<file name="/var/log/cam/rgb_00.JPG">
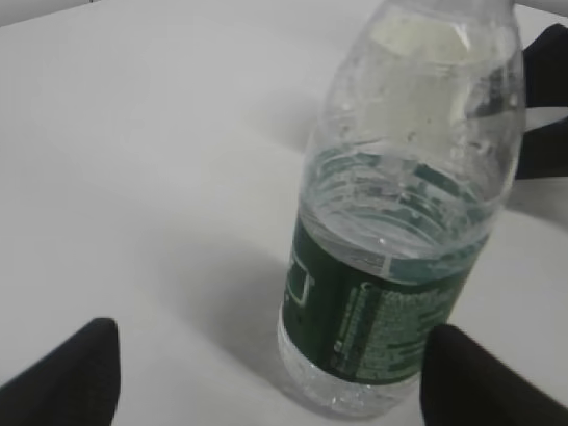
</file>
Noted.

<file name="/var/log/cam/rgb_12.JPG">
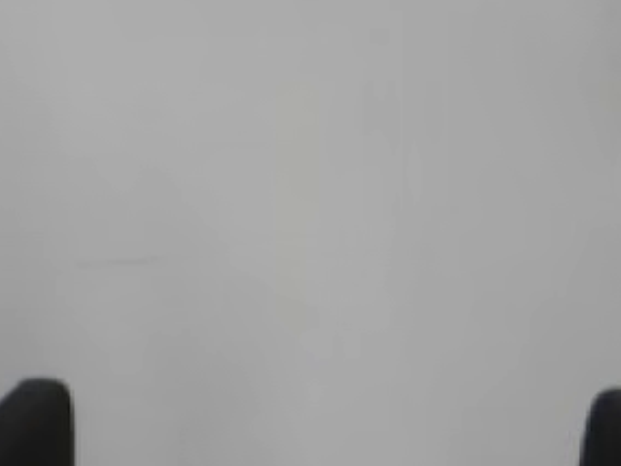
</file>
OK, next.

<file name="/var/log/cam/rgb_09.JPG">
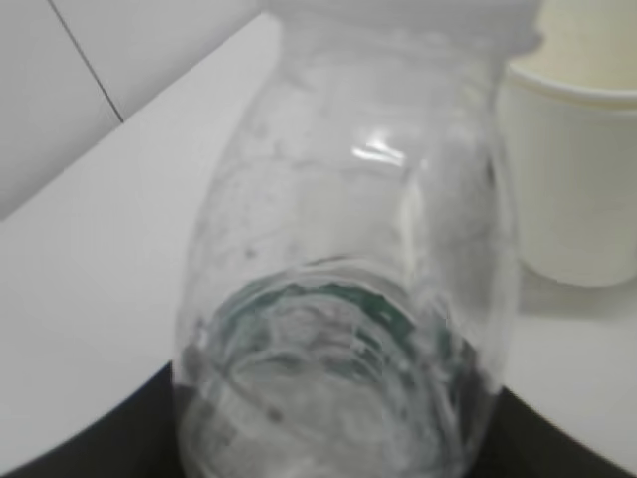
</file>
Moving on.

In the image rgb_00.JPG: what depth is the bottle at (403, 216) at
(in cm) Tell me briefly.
I'd say 12.7 cm.
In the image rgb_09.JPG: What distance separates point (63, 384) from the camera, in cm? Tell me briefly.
23.2 cm, roughly.
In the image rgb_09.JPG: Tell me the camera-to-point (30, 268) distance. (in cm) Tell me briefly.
Roughly 30.8 cm.
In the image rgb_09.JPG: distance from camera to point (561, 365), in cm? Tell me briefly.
Approximately 20.8 cm.
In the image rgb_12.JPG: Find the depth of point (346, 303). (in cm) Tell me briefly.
Roughly 39.9 cm.
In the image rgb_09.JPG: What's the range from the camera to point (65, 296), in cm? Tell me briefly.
Point (65, 296) sits about 28.0 cm away.
